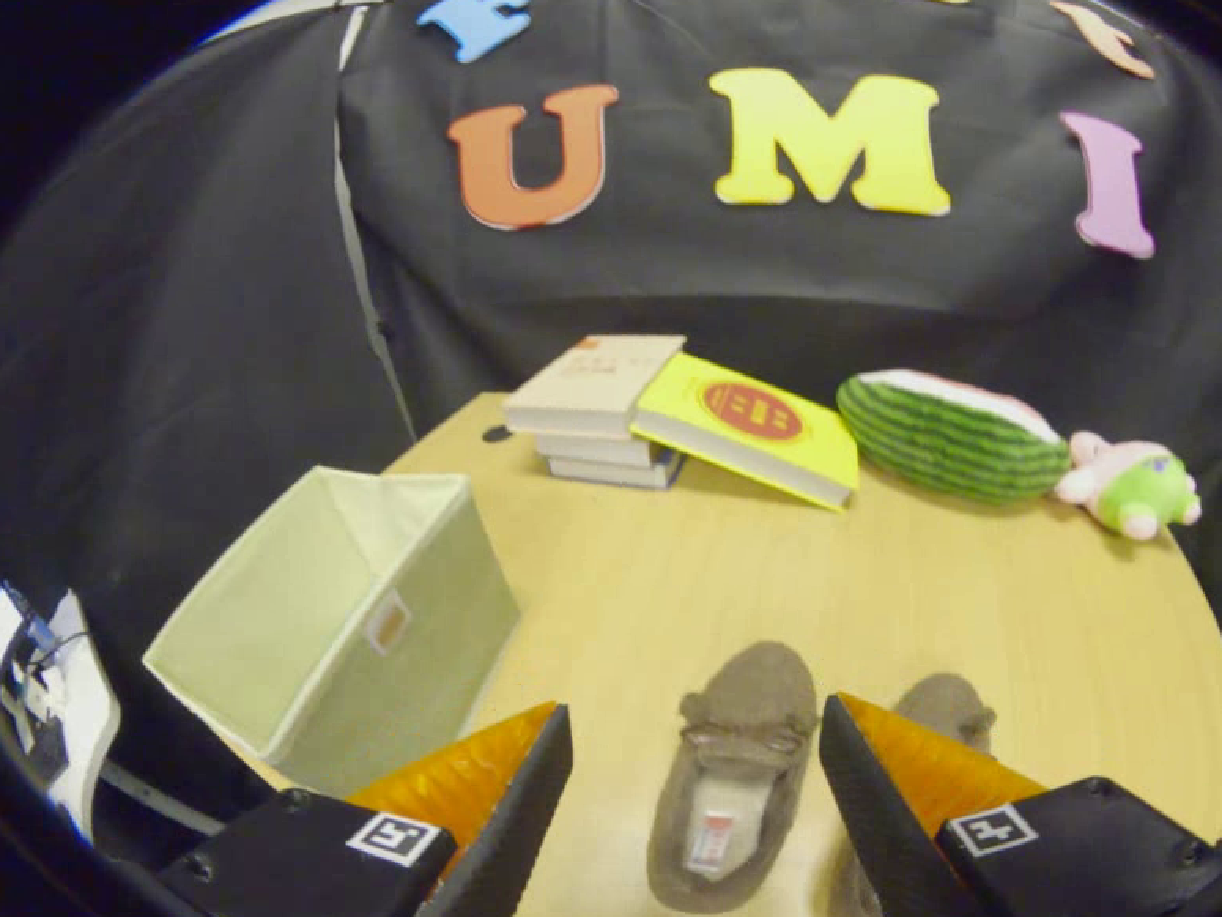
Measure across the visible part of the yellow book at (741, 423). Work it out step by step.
Real size ~ 26.9 cm
Edges: (648, 387), (857, 469)
Size in the image = sqrt((857 - 648)**2 + (469 - 387)**2) = 225 px
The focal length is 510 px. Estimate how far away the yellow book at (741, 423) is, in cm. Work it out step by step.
Depth = focal length * real size / size in the image = 510 * 26.9 / 225 = 61.0 cm
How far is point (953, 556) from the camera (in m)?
0.493
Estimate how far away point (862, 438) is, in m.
0.623
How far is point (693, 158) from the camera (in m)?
0.578
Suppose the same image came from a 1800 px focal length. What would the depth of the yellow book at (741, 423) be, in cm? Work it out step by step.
Depth = focal length * real size / size in the image = 1800 * 26.9 / 225 = 215.2 cm
